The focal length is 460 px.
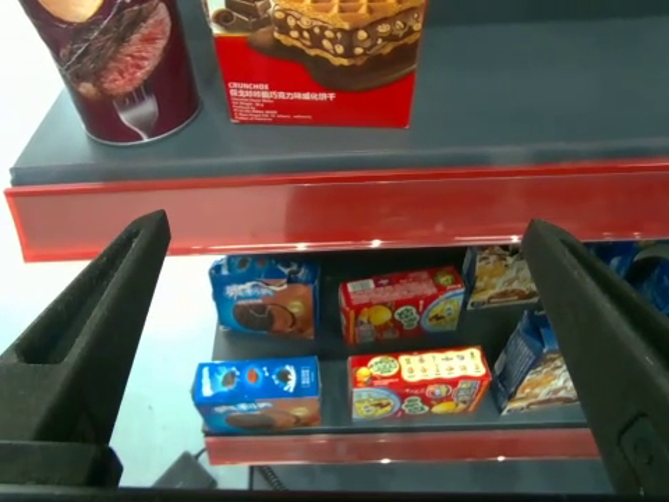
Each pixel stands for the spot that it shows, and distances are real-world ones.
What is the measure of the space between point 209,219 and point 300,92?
0.074m

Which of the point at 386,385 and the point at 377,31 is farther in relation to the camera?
the point at 386,385

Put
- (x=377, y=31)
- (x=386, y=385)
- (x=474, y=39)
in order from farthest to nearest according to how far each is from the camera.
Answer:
(x=386, y=385) → (x=474, y=39) → (x=377, y=31)

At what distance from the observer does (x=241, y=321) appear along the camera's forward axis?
0.568 meters

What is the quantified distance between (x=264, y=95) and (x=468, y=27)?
168 millimetres

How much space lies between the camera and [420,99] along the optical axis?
0.252 m

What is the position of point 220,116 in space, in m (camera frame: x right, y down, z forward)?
(-0.059, -0.070, 0.236)

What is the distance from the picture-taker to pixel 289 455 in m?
0.515

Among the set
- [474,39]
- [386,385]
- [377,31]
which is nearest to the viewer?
[377,31]

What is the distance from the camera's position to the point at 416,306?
0.533 m

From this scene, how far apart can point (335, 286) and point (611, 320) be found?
0.481 meters

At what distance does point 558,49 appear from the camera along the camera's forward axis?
11.37 inches

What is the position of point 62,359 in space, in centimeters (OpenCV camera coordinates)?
(-4.9, 1.9, 7.8)

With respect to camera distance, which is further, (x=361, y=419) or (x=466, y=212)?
(x=361, y=419)

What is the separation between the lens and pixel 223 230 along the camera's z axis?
220mm

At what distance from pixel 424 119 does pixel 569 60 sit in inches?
4.41

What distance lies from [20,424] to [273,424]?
45.6cm

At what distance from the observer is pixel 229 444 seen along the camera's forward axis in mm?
499

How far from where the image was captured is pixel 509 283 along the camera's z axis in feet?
1.870

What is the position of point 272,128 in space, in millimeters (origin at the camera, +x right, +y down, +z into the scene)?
(-31, -62, 230)

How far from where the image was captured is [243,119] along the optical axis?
229 millimetres

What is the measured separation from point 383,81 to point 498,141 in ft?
0.207

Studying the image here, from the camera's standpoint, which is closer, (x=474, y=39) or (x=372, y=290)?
(x=474, y=39)
